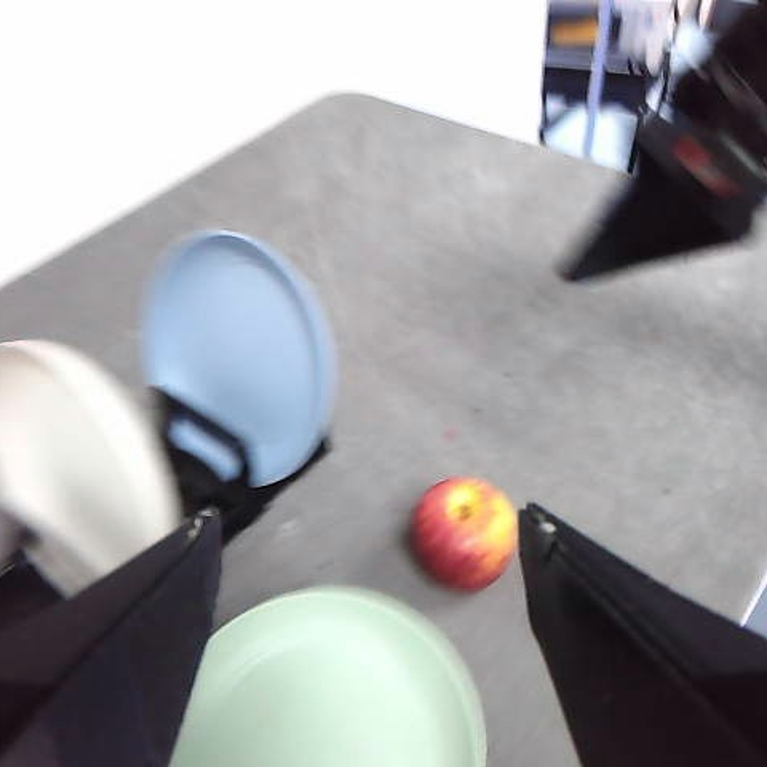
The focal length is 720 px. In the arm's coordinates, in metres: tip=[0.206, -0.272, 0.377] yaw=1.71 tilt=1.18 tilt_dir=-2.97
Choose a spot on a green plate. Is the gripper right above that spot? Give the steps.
Green plate: pixel (325, 678)
Spot straight below the gripper: below the image
Offset right in the image ≈ -0.058 m
Offset up in the image ≈ 0.140 m
Image right, in the arm's axes = (cos(yaw), sin(yaw)) = (cos(1.71), sin(1.71)) = (-0.139, 0.990)
Image up, in the arm's axes = (-sin(yaw), cos(yaw)) = (-0.990, -0.139)
Move = offset right · image right + offset up · image up = -0.058 · (-0.139, 0.990) + 0.140 · (-0.990, -0.139) = (-0.131, -0.077) m
New position = tip + move = (0.206, -0.272) + (-0.131, -0.077) = (0.075, -0.349) m
Distance to move = √((-0.131)² + (-0.077)²) = 0.152 m
Lined up (within 0.02 m)? 0.152 ≥ 0.02, so no
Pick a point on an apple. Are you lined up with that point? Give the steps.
Apple: pixel (464, 534)
Spot straight below the gripper: below the image
Offset right in the image ≈ 0.039 m
Offset up in the image ≈ 0.207 m
Image right, in the arm's axes = (cos(yaw), sin(yaw)) = (cos(1.71), sin(1.71)) = (-0.139, 0.990)
Image up, in the arm's axes = (-sin(yaw), cos(yaw)) = (-0.990, -0.139)
Move = offset right · image right + offset up · image up = 0.039 · (-0.139, 0.990) + 0.207 · (-0.990, -0.139) = (-0.210, 0.010) m
New position = tip + move = (0.206, -0.272) + (-0.210, 0.010) = (-0.004, -0.262) m
Distance to move = √((-0.210)² + 0.010²) = 0.210 m
Lined up (within 0.02 m)? 0.210 ≥ 0.02, so no
